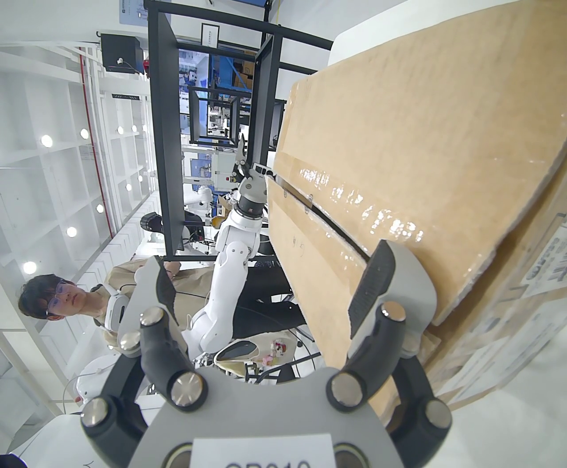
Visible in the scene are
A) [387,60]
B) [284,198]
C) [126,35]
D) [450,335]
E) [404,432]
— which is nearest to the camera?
[404,432]

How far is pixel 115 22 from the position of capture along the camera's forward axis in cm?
263.7

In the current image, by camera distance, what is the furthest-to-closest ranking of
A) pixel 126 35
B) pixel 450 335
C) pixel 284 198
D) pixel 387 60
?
1. pixel 126 35
2. pixel 284 198
3. pixel 387 60
4. pixel 450 335

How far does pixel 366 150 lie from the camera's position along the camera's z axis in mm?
137

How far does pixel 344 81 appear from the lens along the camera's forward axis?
0.536ft

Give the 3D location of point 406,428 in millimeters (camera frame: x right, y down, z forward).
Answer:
(40, 59, 62)

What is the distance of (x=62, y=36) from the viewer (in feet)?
8.525

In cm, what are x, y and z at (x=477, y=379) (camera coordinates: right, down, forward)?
(13.7, 9.7, 13.5)

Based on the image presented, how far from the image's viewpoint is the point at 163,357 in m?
0.064

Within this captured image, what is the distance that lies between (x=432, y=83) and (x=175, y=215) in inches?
34.31

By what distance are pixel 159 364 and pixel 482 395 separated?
261 mm

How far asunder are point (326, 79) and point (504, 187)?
18.1 centimetres

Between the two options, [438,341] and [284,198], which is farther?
[284,198]

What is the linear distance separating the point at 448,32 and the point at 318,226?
0.468ft

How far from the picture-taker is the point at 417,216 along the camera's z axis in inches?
4.24

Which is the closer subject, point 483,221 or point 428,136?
point 483,221

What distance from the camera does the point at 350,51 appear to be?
41.6 cm

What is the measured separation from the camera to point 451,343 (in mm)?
92

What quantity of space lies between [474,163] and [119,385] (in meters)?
0.152

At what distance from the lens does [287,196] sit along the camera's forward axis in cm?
28.5

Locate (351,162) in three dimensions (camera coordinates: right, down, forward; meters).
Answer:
(0.053, -0.052, 0.153)

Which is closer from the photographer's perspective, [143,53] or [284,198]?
[284,198]

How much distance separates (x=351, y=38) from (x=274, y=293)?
3.197 feet
